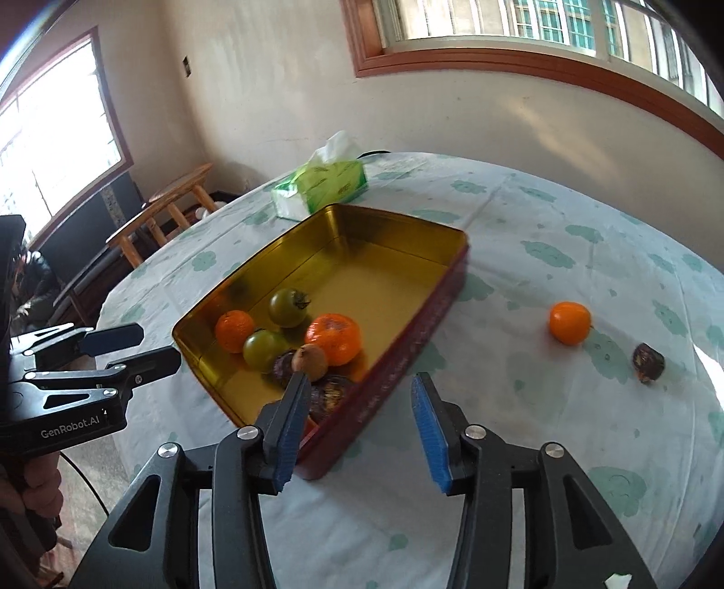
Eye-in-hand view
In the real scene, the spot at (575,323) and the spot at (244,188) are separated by 224.2 centimetres, point to point.
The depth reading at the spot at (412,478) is 15.0 centimetres.
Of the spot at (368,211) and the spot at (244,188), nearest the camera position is the spot at (368,211).
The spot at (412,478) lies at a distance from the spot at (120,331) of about 23.4 centimetres.
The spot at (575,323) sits 17.2 centimetres from the camera.
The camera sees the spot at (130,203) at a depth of 164.9 centimetres.
